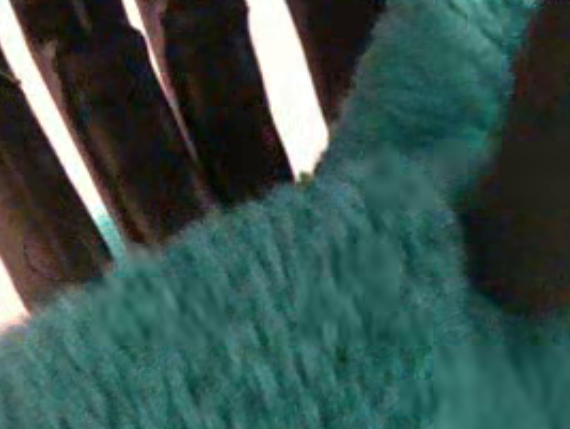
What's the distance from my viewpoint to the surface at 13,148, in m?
about 0.126m

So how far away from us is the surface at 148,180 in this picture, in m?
about 0.138m

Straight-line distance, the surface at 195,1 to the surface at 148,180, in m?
about 0.031m

